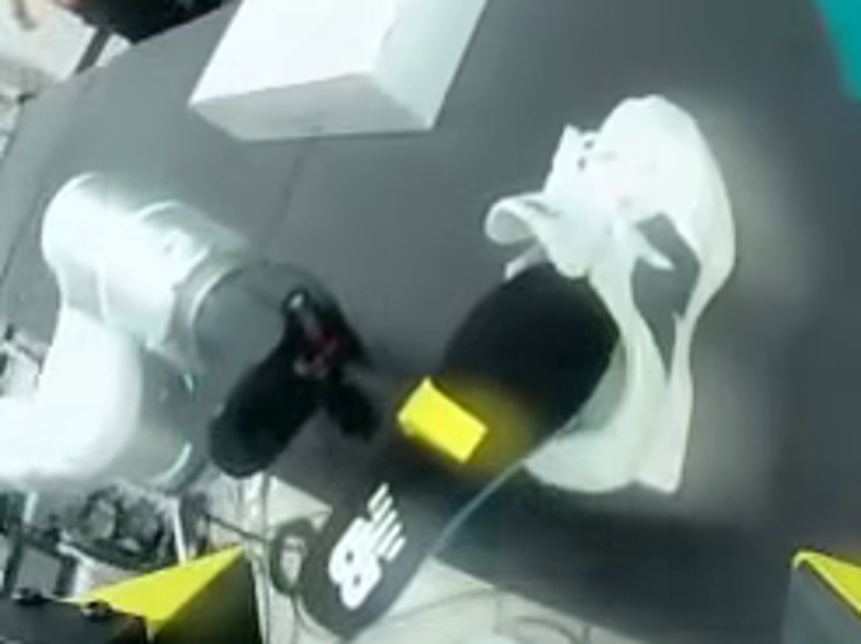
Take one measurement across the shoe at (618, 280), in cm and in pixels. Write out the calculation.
Actual size ~ 24.0 cm
Edge pixels: (594, 134), (654, 489)
Size in pixels = sqrt((654 - 594)**2 + (489 - 134)**2) = 360 px
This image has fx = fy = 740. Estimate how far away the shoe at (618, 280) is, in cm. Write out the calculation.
Distance from the camera = focal length * actual size / size in pixels = 740 * 24.0 / 360 = 49.3 cm
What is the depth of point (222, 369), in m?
0.387
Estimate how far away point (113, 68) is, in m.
1.508
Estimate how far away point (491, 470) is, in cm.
36.1
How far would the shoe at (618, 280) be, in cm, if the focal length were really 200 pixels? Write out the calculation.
Distance from the camera = focal length * actual size / size in pixels = 200 * 24.0 / 360 = 13.3 cm
